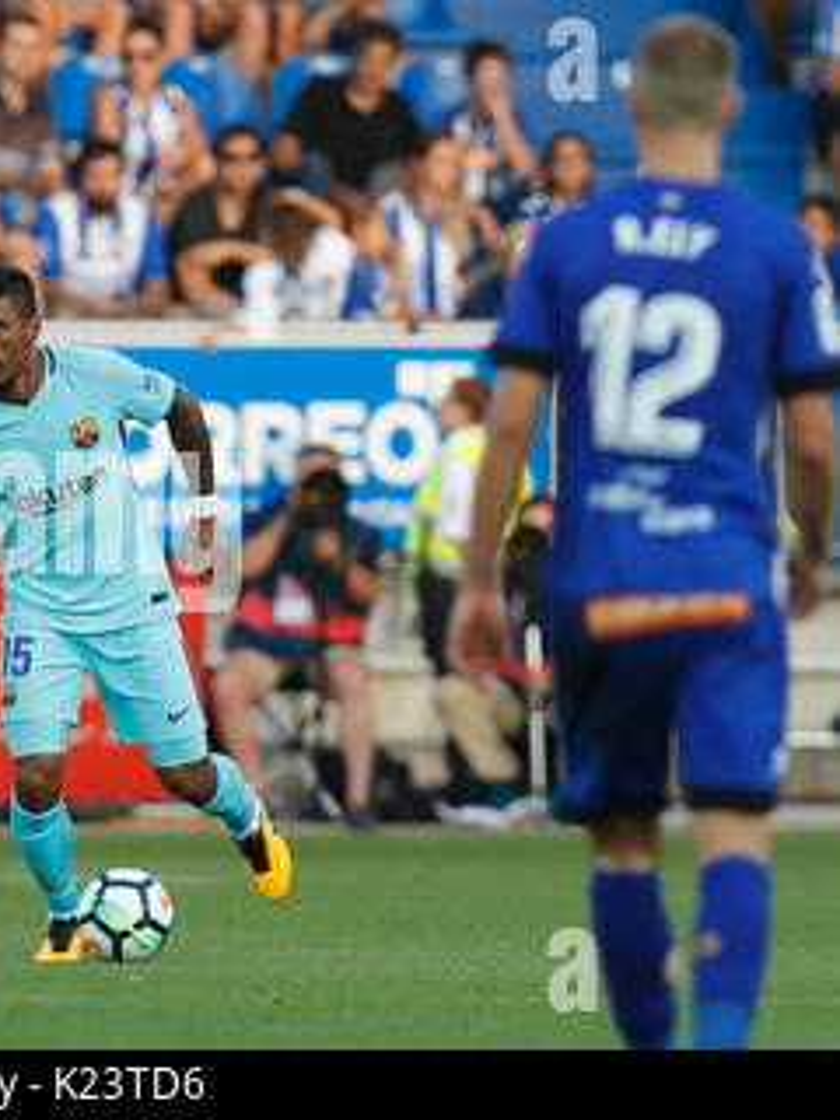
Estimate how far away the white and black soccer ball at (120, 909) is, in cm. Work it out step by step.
Opposite edges: (78, 914), (174, 914)
Actual size ≈ 30.7 cm
Size in the image = 174 − 78 = 96 px
Focal length ≈ 4410 px
Distance from the camera = focal length × actual size / size in the image = 4410 × 30.7 / 96 = 1410.3 cm
